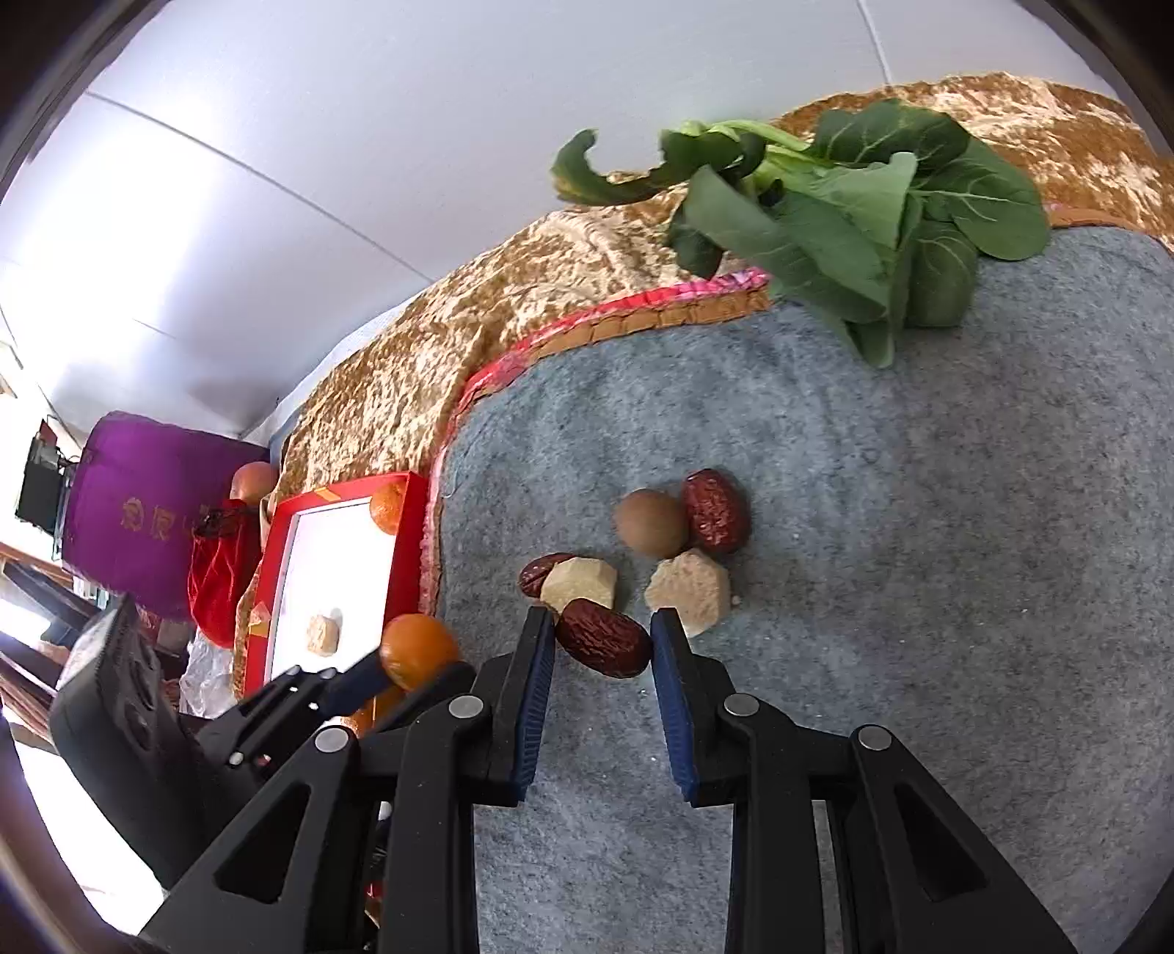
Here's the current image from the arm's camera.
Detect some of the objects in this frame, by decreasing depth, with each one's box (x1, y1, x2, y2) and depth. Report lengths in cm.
red and white box: [244, 472, 427, 694]; 32.6 cm
pale yellow chunk: [307, 615, 340, 657]; 26.6 cm
orange fruit: [369, 480, 404, 535]; 23.7 cm
brown round nut: [518, 553, 575, 599]; 18.3 cm
pale yellow chunk: [540, 557, 617, 613]; 16.0 cm
brown round nut: [613, 489, 689, 559]; 15.2 cm
brown round nut: [682, 468, 751, 553]; 14.5 cm
pale yellow chunk: [644, 549, 731, 637]; 14.4 cm
brown round nut: [555, 599, 652, 678]; 11.5 cm
green leafy vegetable: [552, 100, 1049, 367]; 9.2 cm

